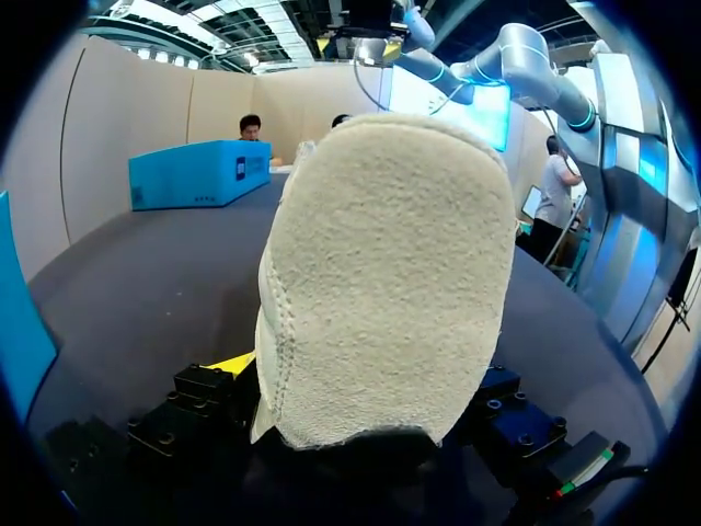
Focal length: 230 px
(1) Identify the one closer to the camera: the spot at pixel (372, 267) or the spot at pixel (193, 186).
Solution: the spot at pixel (372, 267)
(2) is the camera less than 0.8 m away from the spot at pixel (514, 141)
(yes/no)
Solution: no
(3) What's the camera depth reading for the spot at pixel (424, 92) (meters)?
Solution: about 1.48 m
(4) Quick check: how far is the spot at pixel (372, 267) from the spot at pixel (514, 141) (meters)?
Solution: about 2.80 m
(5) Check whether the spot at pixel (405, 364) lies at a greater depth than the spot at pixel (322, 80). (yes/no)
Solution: no
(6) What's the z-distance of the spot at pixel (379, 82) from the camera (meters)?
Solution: about 1.77 m
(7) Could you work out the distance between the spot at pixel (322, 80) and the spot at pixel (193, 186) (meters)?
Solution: about 2.30 m
